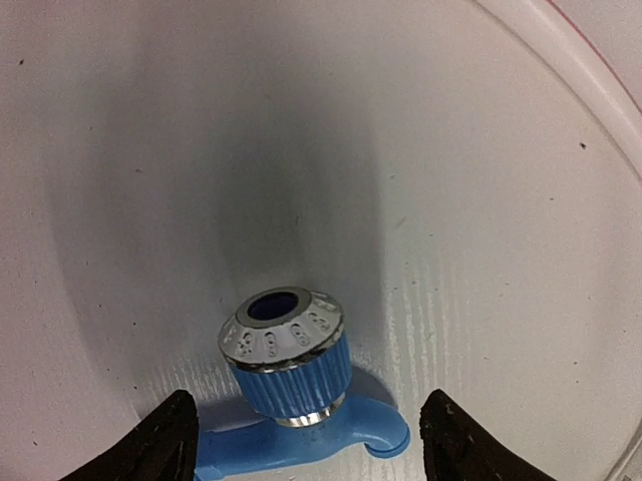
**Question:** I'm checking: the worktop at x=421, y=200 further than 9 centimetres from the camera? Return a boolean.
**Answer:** true

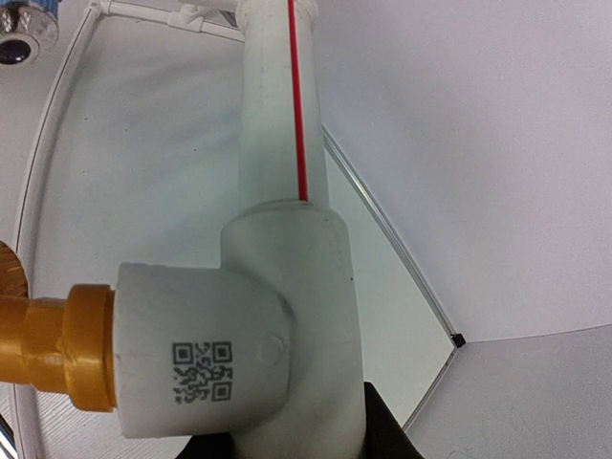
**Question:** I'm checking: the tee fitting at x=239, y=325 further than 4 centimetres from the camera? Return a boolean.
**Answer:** true

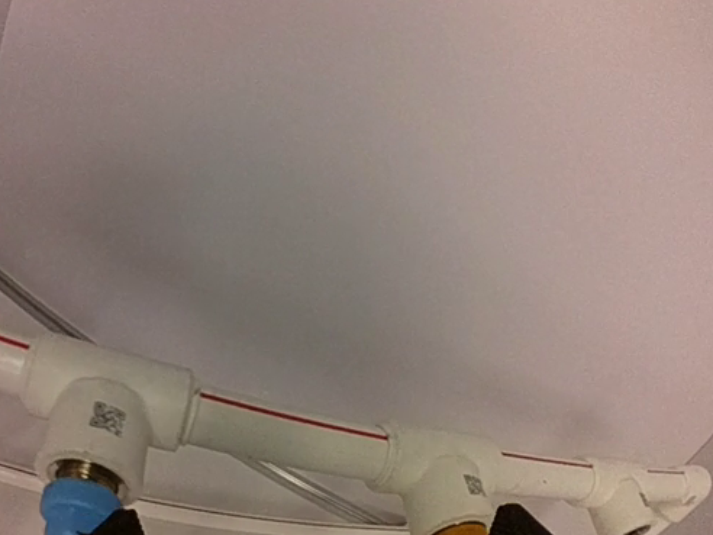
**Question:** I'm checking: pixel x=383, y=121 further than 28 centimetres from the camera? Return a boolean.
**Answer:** true

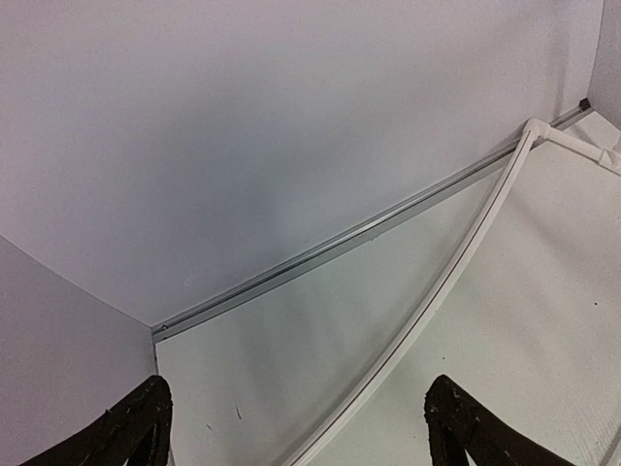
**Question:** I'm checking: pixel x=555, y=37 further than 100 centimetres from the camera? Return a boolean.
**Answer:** false

